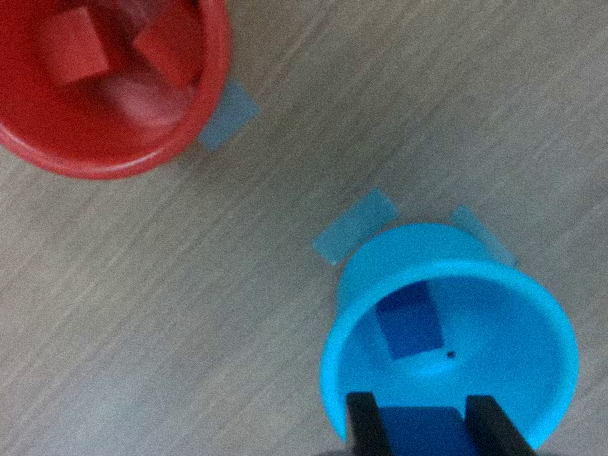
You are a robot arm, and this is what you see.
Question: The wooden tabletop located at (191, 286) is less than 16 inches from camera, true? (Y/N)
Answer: Y

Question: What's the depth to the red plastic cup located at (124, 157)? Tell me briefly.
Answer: I'd say 8.0 inches.

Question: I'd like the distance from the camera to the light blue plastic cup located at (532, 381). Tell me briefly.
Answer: The camera is 9.8 inches from the light blue plastic cup located at (532, 381).

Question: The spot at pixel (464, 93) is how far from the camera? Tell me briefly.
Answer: Close to 10.4 inches.

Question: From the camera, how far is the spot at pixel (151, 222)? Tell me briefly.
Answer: About 11.4 inches from the camera.

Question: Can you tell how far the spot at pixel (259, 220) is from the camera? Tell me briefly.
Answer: It's about 11.3 inches away.

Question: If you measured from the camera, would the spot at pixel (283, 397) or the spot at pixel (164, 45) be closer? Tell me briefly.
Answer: Should be the spot at pixel (164, 45).

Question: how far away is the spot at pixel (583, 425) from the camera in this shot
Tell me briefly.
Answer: About 12.6 inches from the camera.

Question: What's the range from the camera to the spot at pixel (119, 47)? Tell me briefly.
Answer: 9.7 inches.

